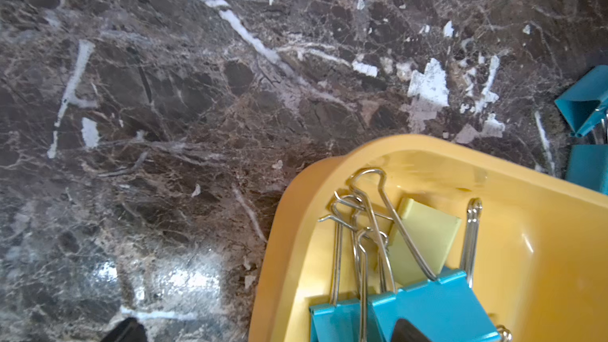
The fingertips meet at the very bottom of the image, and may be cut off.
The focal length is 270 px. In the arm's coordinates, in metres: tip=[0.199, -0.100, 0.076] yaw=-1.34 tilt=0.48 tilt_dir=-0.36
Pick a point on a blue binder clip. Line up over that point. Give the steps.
Blue binder clip: pixel (583, 103)
Where the gripper would land: (267, 331)
Offset right in the picture ≈ 0.266 m
Offset up in the picture ≈ 0.095 m
Picture right, in the arm's axes = (cos(yaw), sin(yaw)) = (cos(-1.34), sin(-1.34)) = (0.229, -0.973)
Picture up, in the arm's axes = (-sin(yaw), cos(yaw)) = (0.973, 0.229)
Move = offset right · picture right + offset up · picture up = 0.266 · (0.229, -0.973) + 0.095 · (0.973, 0.229) = (0.153, -0.237) m
Target = tip + move = (0.199, -0.100) + (0.153, -0.237) = (0.352, -0.337) m
Length of the move = √(0.153² + (-0.237)²) = 0.282 m
Lined up to begin with (within 0.02 m)? 0.282 ≥ 0.02, so no
